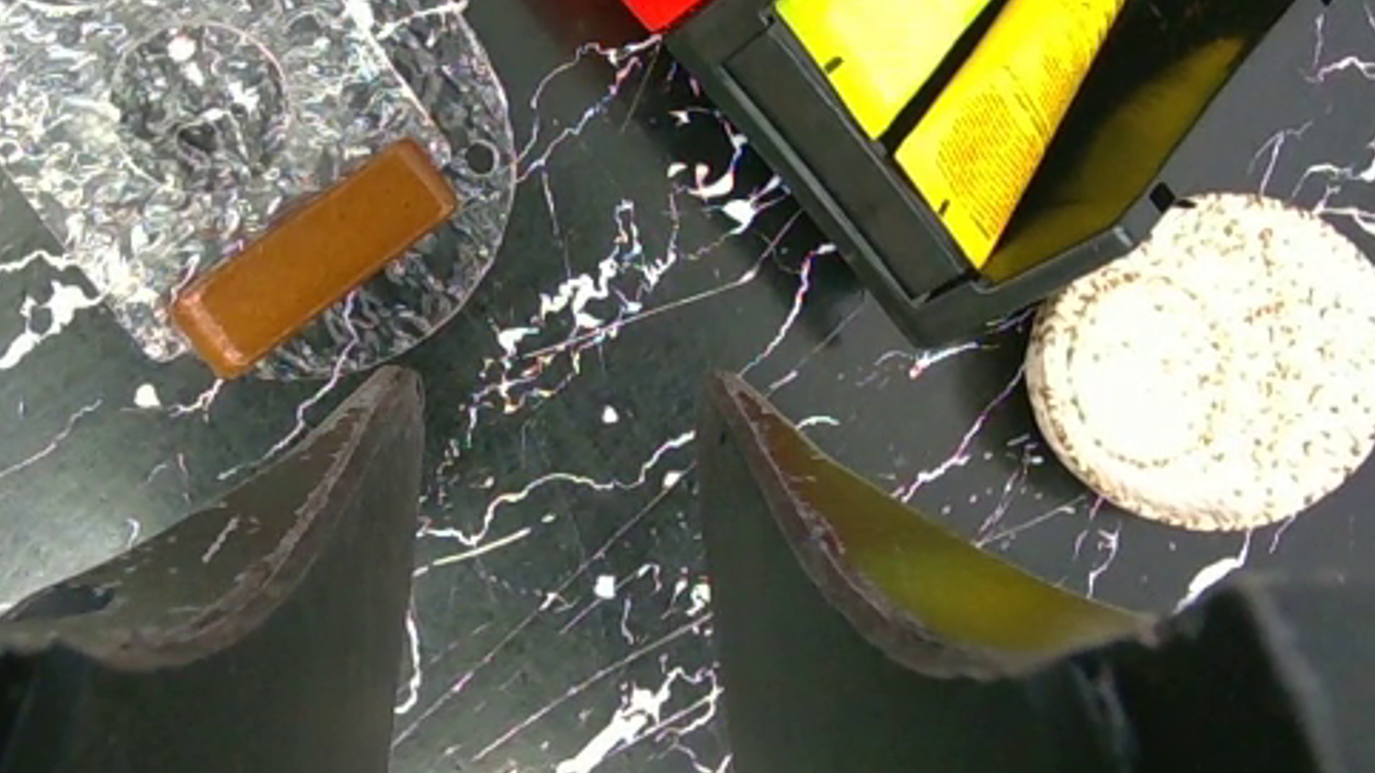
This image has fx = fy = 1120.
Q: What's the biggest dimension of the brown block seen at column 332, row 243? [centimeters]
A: I'd say 6.2 centimetres.
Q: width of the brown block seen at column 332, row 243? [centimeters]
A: Around 2.0 centimetres across.
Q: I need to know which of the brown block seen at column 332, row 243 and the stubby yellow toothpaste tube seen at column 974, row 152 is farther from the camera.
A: The stubby yellow toothpaste tube sits farther back.
